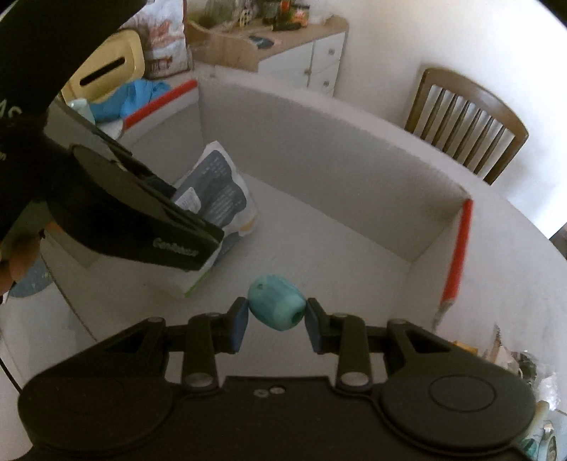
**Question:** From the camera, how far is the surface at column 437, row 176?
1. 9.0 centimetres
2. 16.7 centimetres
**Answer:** 2. 16.7 centimetres

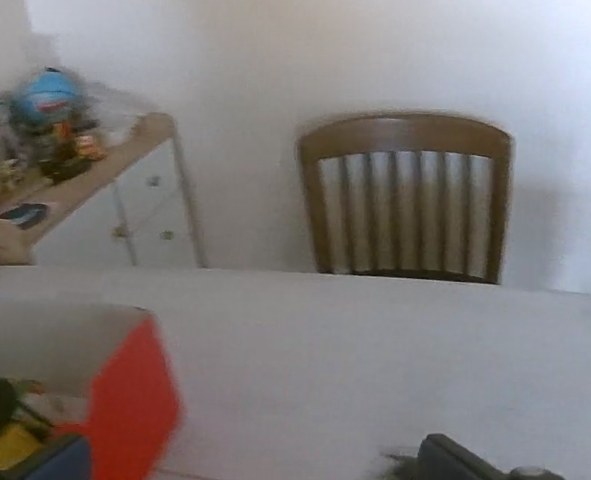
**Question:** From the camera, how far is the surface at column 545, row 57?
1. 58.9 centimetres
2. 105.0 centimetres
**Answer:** 2. 105.0 centimetres

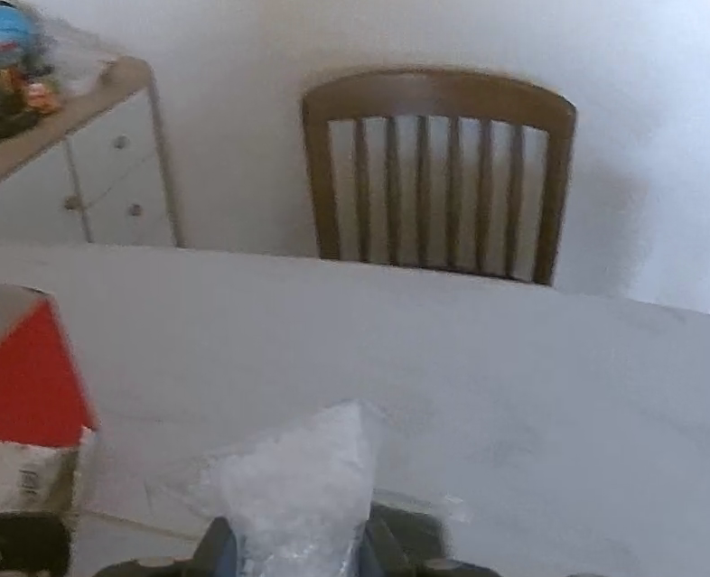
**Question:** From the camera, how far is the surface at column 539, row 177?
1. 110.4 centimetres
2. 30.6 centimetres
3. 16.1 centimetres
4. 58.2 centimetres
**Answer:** 1. 110.4 centimetres

